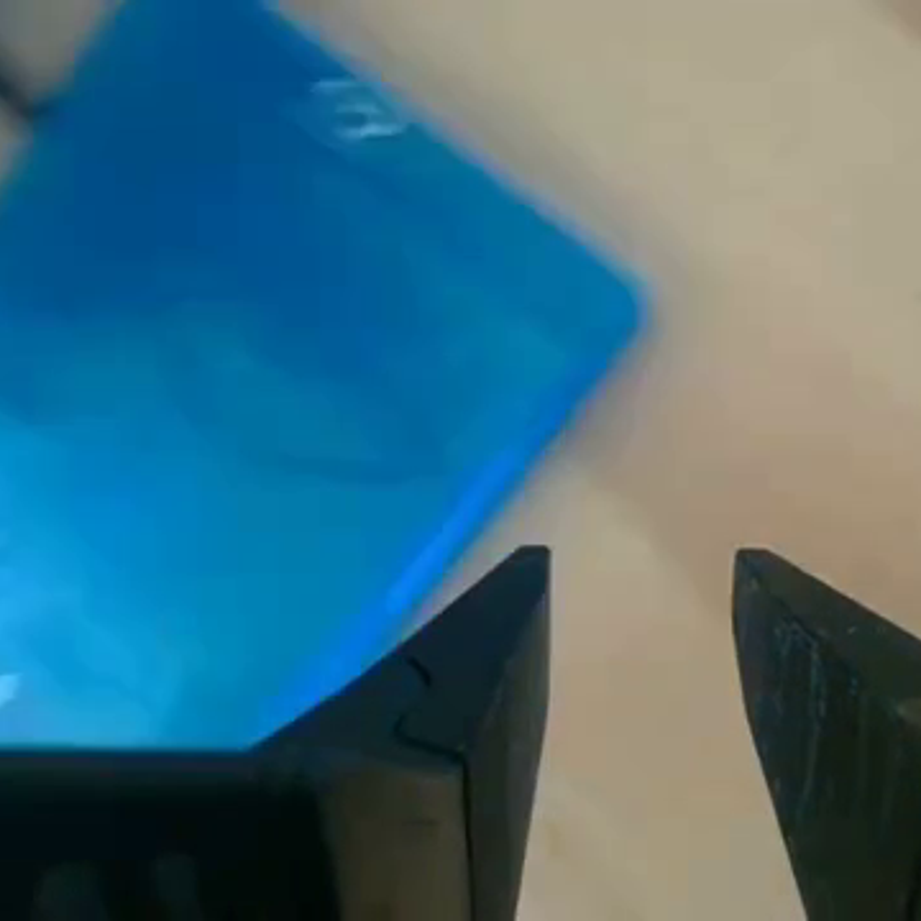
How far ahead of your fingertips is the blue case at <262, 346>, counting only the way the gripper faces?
6.5 cm.
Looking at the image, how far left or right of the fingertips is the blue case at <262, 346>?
Left: 7.1 cm.
